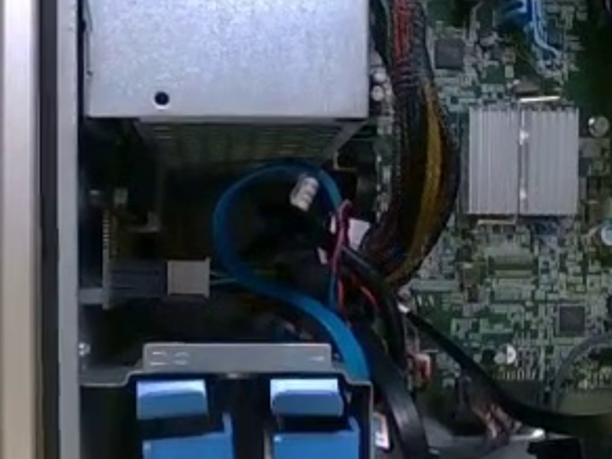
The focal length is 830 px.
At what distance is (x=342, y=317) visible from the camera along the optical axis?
9.80 inches

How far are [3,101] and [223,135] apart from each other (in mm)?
175

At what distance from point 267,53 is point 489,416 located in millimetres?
199

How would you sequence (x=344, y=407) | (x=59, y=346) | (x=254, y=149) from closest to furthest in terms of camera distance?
(x=59, y=346)
(x=344, y=407)
(x=254, y=149)

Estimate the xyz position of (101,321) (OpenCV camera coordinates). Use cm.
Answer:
(-5.2, 2.3, 20.4)

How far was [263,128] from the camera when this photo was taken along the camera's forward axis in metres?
0.194

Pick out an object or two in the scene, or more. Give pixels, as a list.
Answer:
- blue cable [225, 229]

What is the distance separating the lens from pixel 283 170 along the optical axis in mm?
247

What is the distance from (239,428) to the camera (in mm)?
197

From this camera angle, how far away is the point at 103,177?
0.675 ft

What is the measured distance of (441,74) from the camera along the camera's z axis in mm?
338

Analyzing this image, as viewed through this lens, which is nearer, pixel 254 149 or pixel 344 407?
pixel 344 407

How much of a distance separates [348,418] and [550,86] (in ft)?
0.640

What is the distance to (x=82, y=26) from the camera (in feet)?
0.592

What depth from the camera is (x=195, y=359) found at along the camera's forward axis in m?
0.189

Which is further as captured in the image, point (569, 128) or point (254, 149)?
point (569, 128)

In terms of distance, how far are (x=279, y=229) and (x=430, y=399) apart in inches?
4.52

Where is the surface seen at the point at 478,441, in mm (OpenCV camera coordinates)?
(68, 84, 328)
